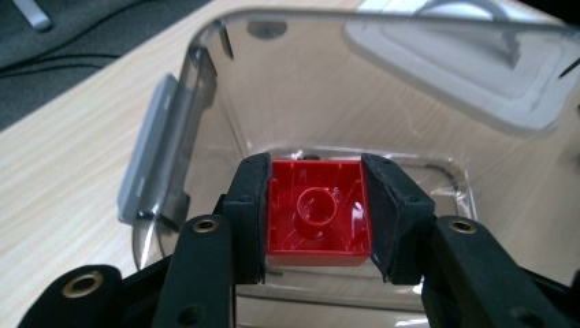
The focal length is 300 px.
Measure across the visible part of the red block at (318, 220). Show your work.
Physical span ≈ 3.7 cm
Edge pixels: (318, 160), (318, 265)
Span in the image = 265 - 160 = 105 px
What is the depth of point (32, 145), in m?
0.281
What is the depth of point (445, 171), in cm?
26.7
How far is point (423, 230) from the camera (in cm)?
7.7
